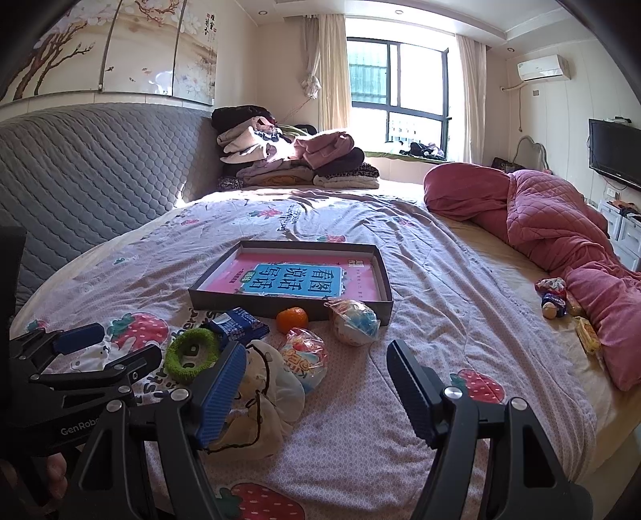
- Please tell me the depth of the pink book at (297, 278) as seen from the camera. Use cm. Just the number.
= 43.4
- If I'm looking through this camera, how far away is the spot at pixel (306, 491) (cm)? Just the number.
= 13.8
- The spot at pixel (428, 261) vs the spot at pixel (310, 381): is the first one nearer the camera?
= No.
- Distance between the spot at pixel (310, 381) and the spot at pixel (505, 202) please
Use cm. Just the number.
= 92.4
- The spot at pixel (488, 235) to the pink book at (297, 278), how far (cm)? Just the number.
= 71.7
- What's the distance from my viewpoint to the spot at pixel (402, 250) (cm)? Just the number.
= 55.6
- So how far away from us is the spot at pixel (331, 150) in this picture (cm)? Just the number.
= 125.3
